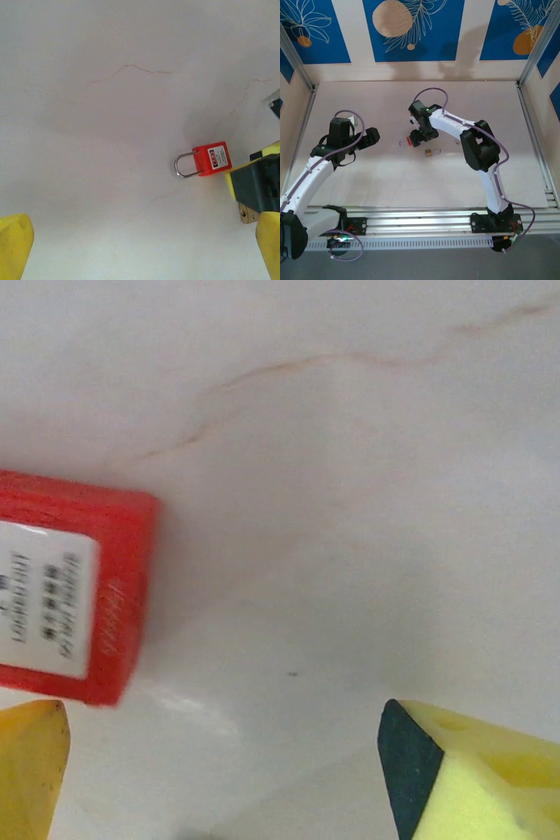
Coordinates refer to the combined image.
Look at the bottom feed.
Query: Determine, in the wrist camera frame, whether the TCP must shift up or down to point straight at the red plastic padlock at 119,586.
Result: up
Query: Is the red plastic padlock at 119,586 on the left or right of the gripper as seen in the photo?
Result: left
